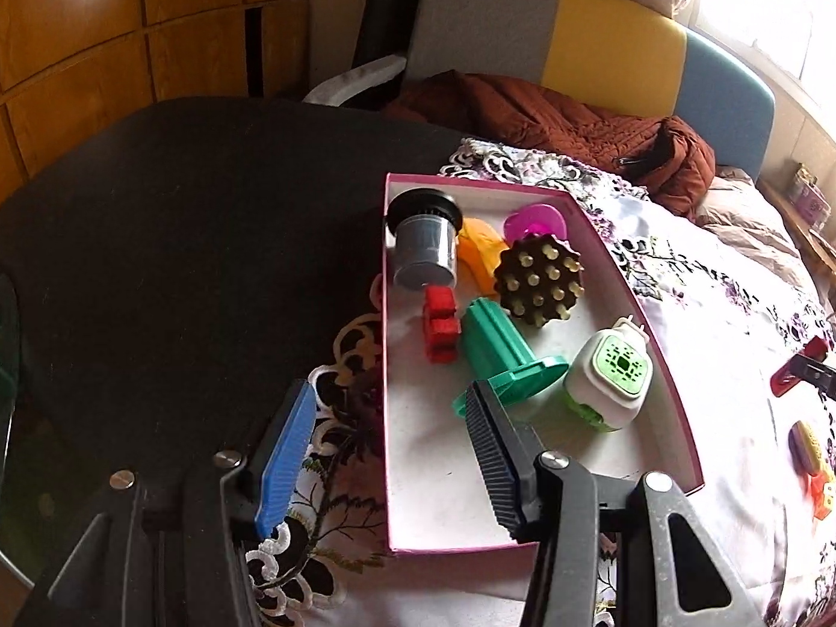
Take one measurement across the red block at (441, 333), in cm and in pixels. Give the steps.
Real span: about 4.8 cm
Endpoints: (441, 285), (441, 363)
Apparent span = 363 - 285 = 78 px
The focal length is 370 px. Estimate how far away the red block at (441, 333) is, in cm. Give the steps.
Depth = focal length * real span / apparent span = 370 * 4.8 / 78 = 22.8 cm
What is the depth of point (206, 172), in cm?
38.4
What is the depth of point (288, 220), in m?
0.326
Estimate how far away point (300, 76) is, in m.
1.253
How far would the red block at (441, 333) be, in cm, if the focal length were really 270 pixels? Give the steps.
Depth = focal length * real span / apparent span = 270 * 4.8 / 78 = 16.6 cm
